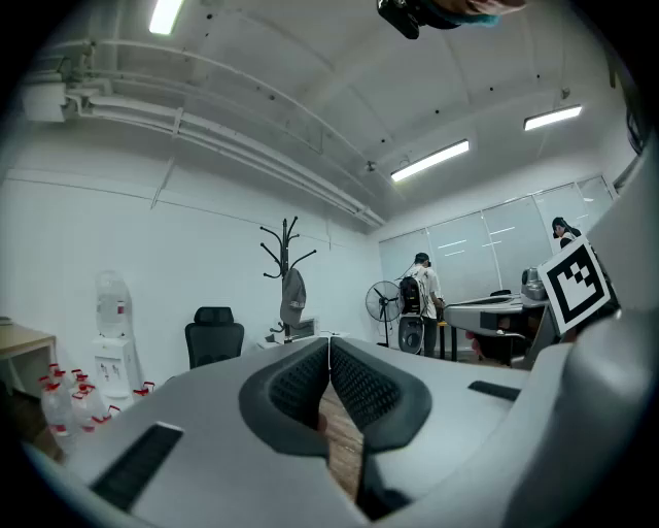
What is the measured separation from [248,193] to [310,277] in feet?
4.951

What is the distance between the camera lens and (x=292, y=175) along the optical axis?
1.939m

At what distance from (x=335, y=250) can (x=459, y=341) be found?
2.924m

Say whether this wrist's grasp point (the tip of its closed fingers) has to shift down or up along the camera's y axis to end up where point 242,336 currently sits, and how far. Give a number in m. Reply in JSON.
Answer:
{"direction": "down", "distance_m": 0.666}

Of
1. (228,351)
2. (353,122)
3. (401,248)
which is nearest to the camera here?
(228,351)

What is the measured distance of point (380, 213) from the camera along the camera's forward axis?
12.192 ft

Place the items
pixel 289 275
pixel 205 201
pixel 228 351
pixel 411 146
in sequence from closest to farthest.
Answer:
pixel 289 275 → pixel 228 351 → pixel 205 201 → pixel 411 146

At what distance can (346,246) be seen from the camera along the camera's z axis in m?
3.177

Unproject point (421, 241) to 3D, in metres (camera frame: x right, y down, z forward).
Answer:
(1.985, -0.403, 2.990)

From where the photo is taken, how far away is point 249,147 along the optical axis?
145.0 centimetres

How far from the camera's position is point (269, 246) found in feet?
6.514

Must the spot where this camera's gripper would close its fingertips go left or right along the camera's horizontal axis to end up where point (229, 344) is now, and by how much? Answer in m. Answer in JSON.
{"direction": "left", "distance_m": 0.915}

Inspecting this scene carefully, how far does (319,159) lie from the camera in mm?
2718

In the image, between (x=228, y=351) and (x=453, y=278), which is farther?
(x=453, y=278)

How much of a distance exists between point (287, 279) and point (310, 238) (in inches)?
68.28

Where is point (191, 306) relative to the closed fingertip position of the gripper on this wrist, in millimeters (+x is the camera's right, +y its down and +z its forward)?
(-1349, 398, 1101)

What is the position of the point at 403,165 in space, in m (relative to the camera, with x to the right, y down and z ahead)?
(1.244, -1.574, 2.191)

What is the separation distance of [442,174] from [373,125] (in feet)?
6.265

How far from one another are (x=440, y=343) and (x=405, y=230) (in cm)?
238.6

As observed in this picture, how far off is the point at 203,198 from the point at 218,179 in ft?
1.166

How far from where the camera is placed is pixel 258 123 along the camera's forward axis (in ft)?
5.893

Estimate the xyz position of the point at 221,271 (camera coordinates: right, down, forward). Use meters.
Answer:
(-1.150, 0.118, 1.508)

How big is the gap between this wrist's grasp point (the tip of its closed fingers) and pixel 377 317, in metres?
3.234

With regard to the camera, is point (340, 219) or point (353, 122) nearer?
point (353, 122)

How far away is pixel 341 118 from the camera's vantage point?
2005 millimetres

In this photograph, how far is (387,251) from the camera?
11.466 ft

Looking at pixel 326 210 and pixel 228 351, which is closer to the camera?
pixel 228 351
